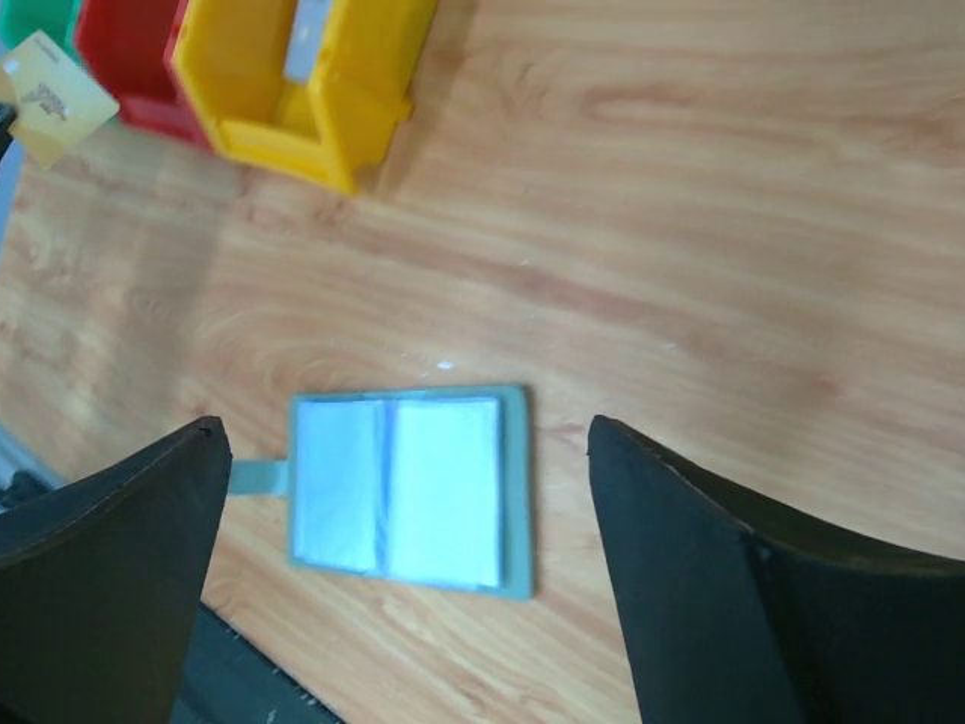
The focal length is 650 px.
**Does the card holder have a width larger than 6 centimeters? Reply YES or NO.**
YES.

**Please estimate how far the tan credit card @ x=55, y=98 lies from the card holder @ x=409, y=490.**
Around 29.4 centimeters.

